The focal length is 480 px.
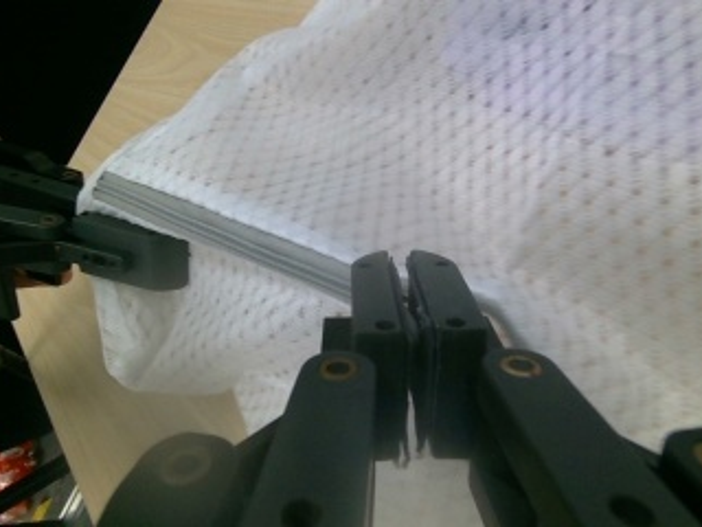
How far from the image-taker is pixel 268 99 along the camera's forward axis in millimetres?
169

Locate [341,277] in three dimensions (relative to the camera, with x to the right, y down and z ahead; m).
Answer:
(-0.002, 0.003, 0.115)

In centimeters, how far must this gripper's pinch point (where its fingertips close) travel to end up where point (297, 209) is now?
4.2

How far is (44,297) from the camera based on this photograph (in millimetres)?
379

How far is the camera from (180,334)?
161mm

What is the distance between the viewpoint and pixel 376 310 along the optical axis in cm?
8.1

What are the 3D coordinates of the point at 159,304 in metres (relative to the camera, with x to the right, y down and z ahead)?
(-0.063, 0.013, 0.157)

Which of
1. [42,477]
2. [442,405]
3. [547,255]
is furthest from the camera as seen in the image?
[42,477]

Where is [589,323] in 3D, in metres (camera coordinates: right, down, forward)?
(0.059, 0.015, 0.116)

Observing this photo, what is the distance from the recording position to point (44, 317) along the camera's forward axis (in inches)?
14.51

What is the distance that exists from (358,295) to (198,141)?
0.318 feet

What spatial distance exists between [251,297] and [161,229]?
33 mm

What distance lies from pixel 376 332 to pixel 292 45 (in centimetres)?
12.8

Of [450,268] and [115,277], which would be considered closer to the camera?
[450,268]

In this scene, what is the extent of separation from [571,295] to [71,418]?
1.029ft

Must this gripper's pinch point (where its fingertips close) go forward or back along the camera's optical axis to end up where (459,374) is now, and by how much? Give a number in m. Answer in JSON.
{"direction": "back", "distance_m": 0.038}

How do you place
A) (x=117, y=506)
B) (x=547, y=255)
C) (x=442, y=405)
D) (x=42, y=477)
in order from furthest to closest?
1. (x=42, y=477)
2. (x=547, y=255)
3. (x=442, y=405)
4. (x=117, y=506)

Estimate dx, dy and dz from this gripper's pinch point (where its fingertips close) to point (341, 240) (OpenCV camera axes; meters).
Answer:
(-0.013, -0.013, 0.016)

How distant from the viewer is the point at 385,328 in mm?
78

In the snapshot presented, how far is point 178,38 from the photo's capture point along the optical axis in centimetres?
38.0

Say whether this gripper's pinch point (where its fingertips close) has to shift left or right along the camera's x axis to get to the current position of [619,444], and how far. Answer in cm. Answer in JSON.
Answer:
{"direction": "right", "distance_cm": 2.0}

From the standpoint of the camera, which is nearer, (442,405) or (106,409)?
(442,405)

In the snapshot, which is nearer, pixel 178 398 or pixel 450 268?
pixel 450 268

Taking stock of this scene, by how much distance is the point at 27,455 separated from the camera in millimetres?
1446

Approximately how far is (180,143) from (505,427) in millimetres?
134

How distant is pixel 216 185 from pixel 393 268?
67 millimetres

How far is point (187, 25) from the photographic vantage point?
37.6 cm
